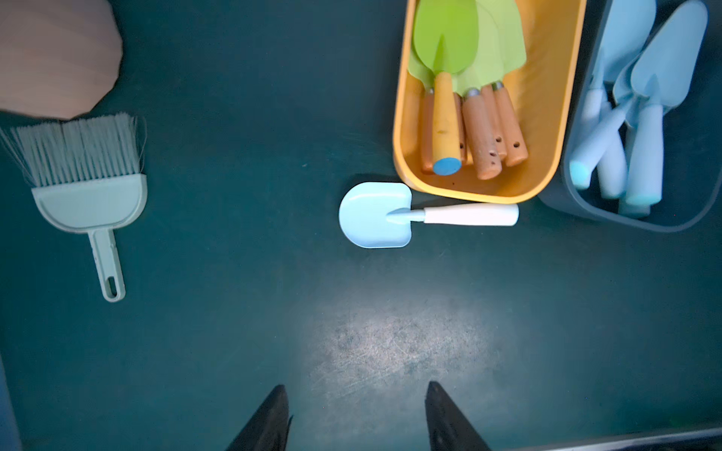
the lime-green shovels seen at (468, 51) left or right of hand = right
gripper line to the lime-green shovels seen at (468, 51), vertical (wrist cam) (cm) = up by 13
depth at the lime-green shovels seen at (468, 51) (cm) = 27
